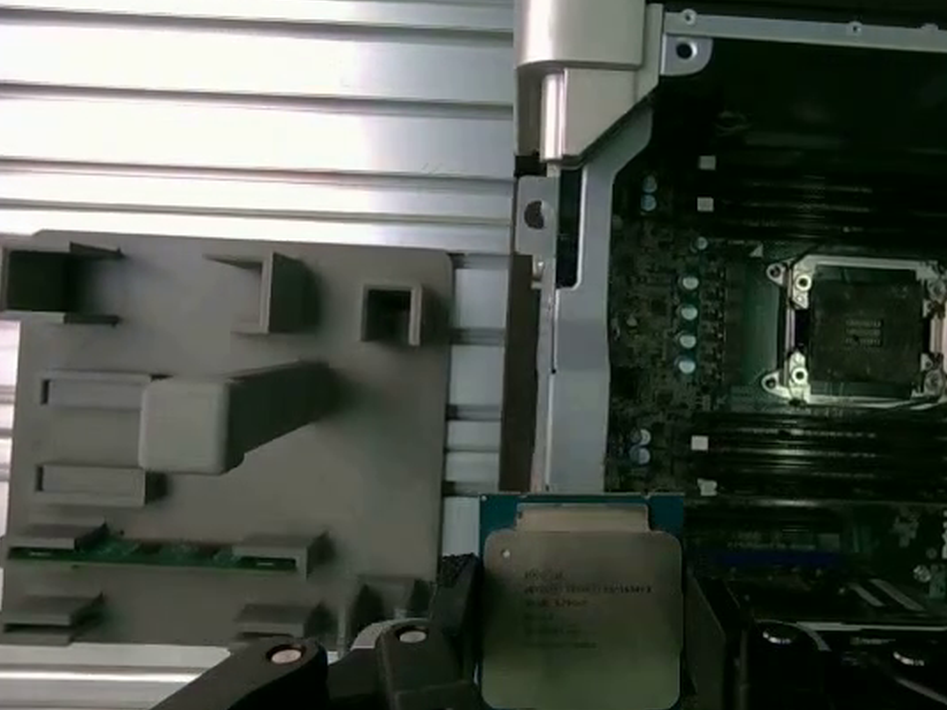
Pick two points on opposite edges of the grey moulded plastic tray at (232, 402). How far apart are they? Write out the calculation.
Physical size ≈ 21.7 cm
Edges: (15, 438), (443, 443)
Size in pixels = sqrt((443 - 15)^2 + (443 - 438)^2) = 428 px
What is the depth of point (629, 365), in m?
0.351
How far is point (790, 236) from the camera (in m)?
0.354
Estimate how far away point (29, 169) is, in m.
0.364
